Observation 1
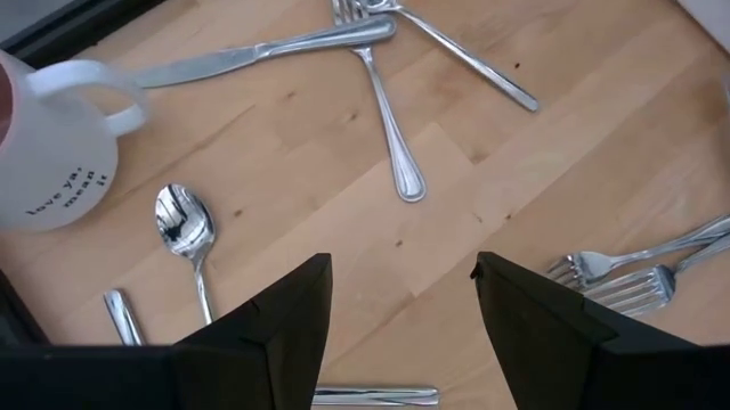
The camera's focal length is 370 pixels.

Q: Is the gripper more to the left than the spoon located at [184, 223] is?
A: no
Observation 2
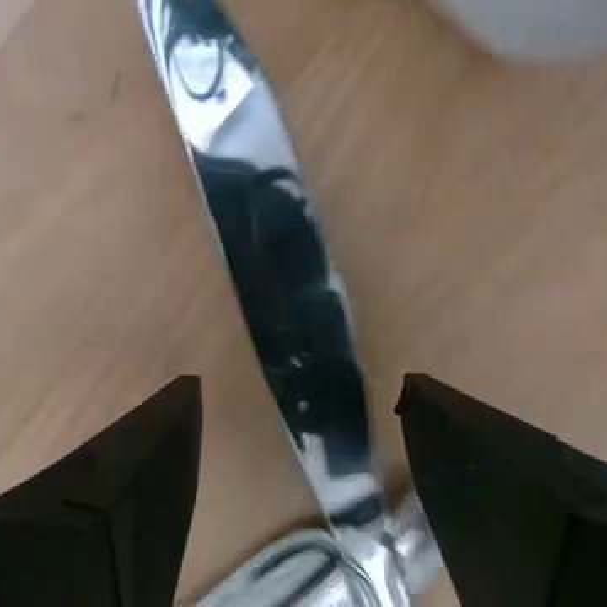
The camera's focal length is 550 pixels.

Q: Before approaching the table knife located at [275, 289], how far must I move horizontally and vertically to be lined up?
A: left: 0.2 inches, then up: 0.9 inches
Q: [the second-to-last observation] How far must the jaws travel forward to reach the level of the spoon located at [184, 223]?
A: 5.3 inches
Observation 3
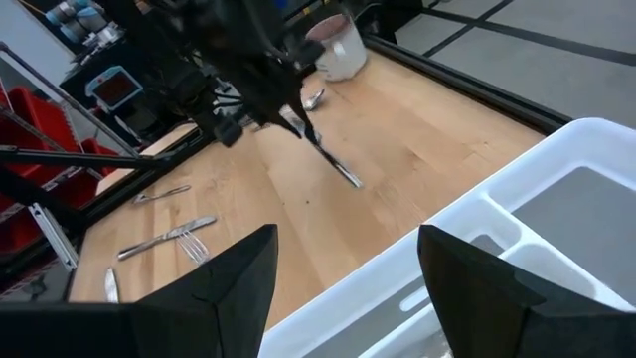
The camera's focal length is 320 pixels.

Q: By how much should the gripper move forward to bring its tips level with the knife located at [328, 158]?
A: 14.6 inches
